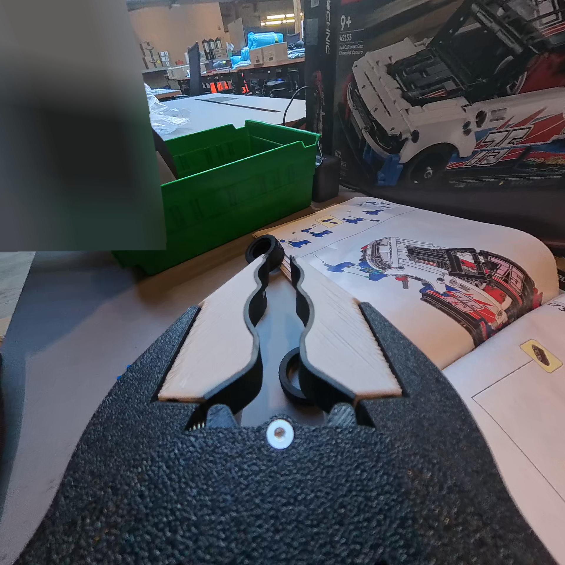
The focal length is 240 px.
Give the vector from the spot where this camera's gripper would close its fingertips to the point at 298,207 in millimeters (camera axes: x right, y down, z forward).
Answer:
(26, -105, 225)

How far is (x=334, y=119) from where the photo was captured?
1.272 ft

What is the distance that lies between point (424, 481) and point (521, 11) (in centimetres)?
31.9

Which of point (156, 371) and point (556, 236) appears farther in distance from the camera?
point (556, 236)

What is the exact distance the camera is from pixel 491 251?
0.21 m

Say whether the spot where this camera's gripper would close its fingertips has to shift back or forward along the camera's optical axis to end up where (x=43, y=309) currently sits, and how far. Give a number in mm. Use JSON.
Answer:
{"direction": "forward", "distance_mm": 127}

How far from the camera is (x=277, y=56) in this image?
2.42 metres

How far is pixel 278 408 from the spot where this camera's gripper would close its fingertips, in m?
0.11

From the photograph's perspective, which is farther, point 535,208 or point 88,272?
point 88,272

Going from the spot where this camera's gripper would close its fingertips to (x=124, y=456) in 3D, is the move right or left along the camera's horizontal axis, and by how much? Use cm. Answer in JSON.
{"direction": "left", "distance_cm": 3.4}

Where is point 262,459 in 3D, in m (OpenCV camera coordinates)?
(-0.004, 0.035, 0.048)

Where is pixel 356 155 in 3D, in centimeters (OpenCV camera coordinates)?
(11.9, -20.4, 38.0)

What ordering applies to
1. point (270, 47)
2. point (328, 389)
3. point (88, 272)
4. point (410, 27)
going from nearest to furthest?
point (328, 389) < point (410, 27) < point (88, 272) < point (270, 47)

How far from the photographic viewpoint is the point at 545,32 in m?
0.17

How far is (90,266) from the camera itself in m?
0.34

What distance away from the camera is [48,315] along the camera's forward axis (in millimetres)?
271

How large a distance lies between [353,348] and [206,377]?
4.6 cm

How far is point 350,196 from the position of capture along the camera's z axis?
40.1 cm

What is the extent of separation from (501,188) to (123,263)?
40.5 cm

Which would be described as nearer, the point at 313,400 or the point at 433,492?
the point at 433,492

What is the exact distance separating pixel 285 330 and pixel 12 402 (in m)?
0.24

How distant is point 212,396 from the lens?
0.06m

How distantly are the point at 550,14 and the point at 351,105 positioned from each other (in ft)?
0.69

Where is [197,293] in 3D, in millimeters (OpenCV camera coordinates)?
(-97, 13, 272)

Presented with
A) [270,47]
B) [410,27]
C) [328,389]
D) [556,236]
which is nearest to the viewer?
[328,389]

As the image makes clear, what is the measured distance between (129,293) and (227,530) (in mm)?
302

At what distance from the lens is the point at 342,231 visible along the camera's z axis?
29.6 cm
